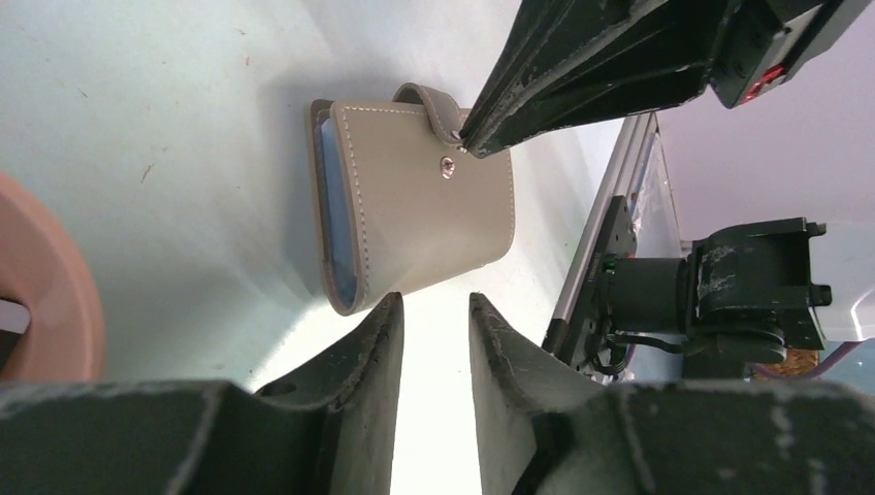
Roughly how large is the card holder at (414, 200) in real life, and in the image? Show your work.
Actual span ~ 8.1 cm
Opposite edges: (400, 87), (425, 287)
Apparent span = sqrt((425 - 400)**2 + (287 - 87)**2) = 202 px
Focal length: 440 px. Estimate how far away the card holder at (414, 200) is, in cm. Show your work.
Depth = focal length * actual span / apparent span = 440 * 8.1 / 202 = 17.6 cm
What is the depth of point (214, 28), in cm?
13.2
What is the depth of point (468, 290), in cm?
23.7
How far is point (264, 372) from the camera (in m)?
0.143
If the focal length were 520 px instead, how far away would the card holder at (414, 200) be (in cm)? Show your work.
Depth = focal length * actual span / apparent span = 520 * 8.1 / 202 = 20.9 cm
